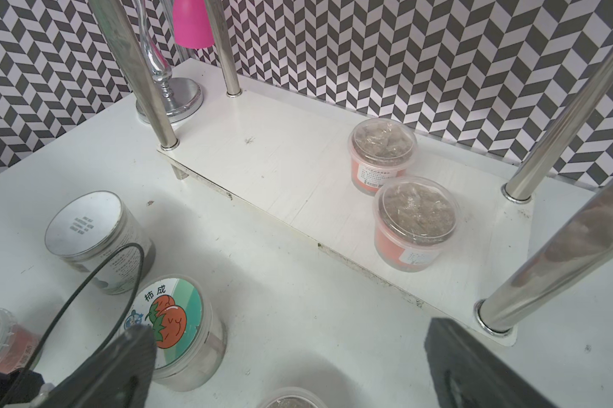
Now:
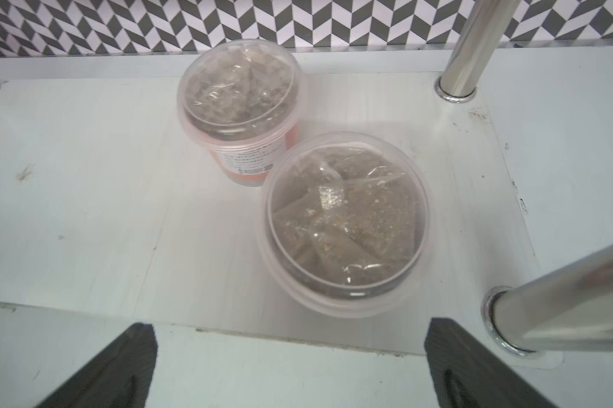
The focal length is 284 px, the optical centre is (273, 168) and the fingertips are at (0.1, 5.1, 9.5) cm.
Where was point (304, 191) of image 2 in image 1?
[400, 196]
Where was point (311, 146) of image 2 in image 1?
[409, 180]
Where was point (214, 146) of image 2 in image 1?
[359, 161]
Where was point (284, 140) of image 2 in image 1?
[395, 175]
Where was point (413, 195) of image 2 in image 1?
[452, 218]
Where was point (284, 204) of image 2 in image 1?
[389, 197]
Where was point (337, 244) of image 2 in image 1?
[408, 220]
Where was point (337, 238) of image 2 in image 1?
[409, 218]
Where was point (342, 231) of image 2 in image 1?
[412, 216]
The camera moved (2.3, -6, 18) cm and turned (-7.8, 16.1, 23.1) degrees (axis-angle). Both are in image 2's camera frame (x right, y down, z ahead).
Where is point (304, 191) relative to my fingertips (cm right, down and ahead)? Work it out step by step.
In image 1: (400, 196)
Lens distortion: small
Without the rotation = (400, 196) rotated by (7.8, -16.1, -23.1) degrees = (308, 124)
Disparity in y = 124 - 191 = -67 px
Pixels from centre = 124 - 168 = -44 px
Depth = (focal length * move down - pixels from centre * move ahead) / disparity = (284 * (-6) - (-44) * 18) / (-67) = (-1704 - (-792)) / (-67) = -912 / (-67) = 13.6 cm
Right of the camera = (x - centre x) * depth / focal length = (304 - 273) * 13.6 / 284 = 1.5 cm
Down from the camera = (y - centre y) * depth / focal length = (191 - 168) * 13.6 / 284 = 1.1 cm
Offset = (right, down, depth) - fingertips = (1.5, 1.1, 13.6) - (0.1, 5.1, 9.5) = (1.4, -4.0, 4.1) cm
Between the fingers? no
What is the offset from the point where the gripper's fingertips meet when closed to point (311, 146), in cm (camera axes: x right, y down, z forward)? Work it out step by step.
In image 1: (409, 180)
Lens distortion: small, but non-square pixels can throw off triangulation
Estimated depth: about 14.8 cm
Right of the camera = (x - centre x) * depth / focal length = (311 - 273) * 14.8 / 284 = 2.0 cm
Down from the camera = (y - centre y) * depth / focal length = (146 - 168) * 14.8 / 284 = -1.1 cm
Offset = (right, down, depth) - fingertips = (2.0, -1.1, 14.8) - (0.1, 5.1, 9.5) = (1.9, -6.2, 5.3) cm
Between the fingers? no
